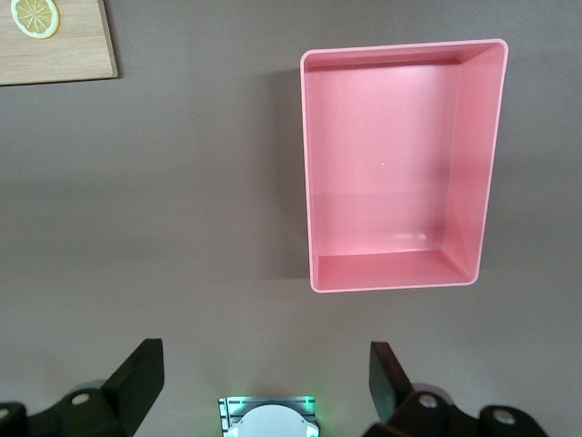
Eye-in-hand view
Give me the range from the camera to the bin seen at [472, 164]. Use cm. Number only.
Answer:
49.4
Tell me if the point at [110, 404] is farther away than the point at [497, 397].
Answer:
No
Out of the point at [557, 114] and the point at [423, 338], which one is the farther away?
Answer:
point at [423, 338]
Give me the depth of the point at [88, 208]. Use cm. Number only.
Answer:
57.2
